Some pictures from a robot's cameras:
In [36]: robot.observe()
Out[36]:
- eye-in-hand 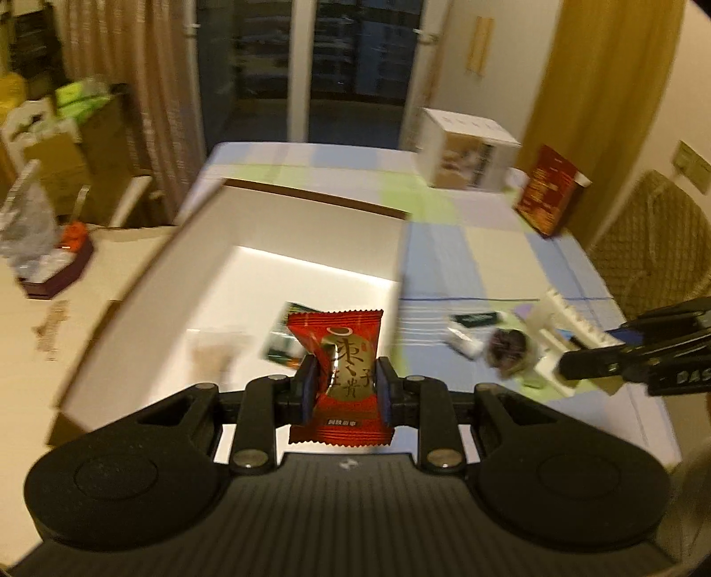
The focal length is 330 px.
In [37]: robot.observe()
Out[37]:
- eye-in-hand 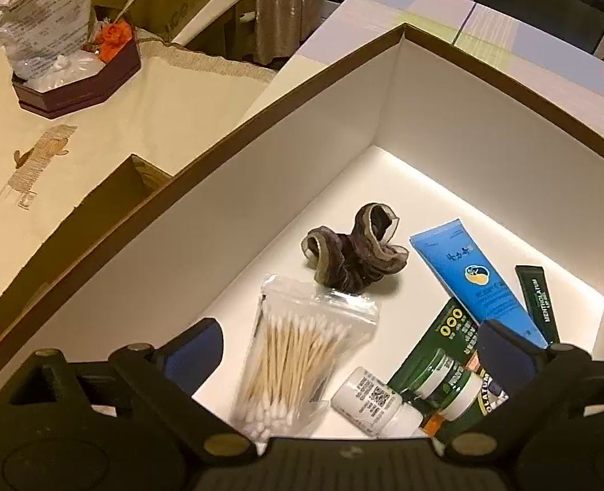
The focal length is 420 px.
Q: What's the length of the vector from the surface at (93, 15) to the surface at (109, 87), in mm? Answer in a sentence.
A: Going straight from the surface at (93, 15) to the surface at (109, 87) covers 222 millimetres.
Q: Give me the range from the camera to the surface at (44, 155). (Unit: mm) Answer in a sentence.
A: In this image, the depth of the surface at (44, 155) is roughly 679 millimetres.
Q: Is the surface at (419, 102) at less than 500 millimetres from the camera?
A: Yes
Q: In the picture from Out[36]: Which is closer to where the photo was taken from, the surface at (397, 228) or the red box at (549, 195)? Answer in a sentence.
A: Between the red box at (549, 195) and the surface at (397, 228), the nearer to the camera turns out to be the surface at (397, 228).
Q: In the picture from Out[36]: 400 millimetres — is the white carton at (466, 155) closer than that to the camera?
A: No
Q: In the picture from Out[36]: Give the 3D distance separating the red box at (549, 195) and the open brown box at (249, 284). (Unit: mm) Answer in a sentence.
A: A string stretched from the red box at (549, 195) to the open brown box at (249, 284) would measure 567 millimetres.
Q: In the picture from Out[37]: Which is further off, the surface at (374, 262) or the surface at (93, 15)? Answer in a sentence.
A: Between the surface at (374, 262) and the surface at (93, 15), the more distant from the lens is the surface at (93, 15).
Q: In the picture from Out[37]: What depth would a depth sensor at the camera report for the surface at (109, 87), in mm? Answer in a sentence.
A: From where the picture was taken, the surface at (109, 87) is about 747 millimetres away.
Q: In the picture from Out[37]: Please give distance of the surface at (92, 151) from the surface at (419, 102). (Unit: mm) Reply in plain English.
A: Straight-line distance, the surface at (92, 151) to the surface at (419, 102): 624 millimetres.
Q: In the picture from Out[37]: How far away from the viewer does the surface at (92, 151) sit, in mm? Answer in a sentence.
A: By my estimate, the surface at (92, 151) is 687 millimetres from the camera.
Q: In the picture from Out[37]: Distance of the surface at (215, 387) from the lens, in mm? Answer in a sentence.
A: By my estimate, the surface at (215, 387) is 233 millimetres from the camera.
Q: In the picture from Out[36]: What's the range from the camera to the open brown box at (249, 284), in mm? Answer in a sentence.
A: From where the picture was taken, the open brown box at (249, 284) is about 432 millimetres away.
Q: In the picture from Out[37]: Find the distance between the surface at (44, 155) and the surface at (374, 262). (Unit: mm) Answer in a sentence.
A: Measured point to point, the surface at (44, 155) and the surface at (374, 262) are 717 millimetres apart.
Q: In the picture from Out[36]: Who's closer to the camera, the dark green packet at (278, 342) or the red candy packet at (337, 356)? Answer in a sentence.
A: Of the dark green packet at (278, 342) and the red candy packet at (337, 356), the shallower in depth is the red candy packet.
